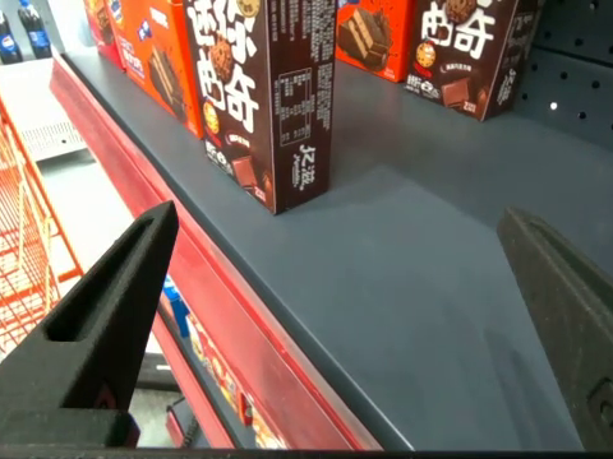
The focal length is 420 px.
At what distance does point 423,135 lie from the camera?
366 mm

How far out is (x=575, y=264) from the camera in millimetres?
97

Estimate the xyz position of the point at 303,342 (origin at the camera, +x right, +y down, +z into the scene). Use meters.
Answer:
(-0.002, 0.058, 0.214)

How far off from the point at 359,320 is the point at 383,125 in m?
0.21

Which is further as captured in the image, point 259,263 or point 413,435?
point 259,263

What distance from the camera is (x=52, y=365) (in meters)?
0.07

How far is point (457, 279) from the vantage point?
0.796 ft

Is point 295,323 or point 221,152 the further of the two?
point 221,152

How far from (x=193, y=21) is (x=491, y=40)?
24.5cm

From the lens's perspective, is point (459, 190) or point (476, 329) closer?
point (476, 329)

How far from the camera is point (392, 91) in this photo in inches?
17.03

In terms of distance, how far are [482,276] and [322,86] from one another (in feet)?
0.47

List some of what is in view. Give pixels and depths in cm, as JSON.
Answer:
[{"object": "brown boxes", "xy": [268, 103], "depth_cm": 22.9}]

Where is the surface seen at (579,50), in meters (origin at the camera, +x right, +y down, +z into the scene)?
(0.227, -0.150, 0.345)

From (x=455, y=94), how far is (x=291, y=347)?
30.3 centimetres

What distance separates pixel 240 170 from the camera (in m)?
0.29

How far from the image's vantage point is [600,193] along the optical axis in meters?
0.31

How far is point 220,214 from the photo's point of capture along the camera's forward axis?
0.28m
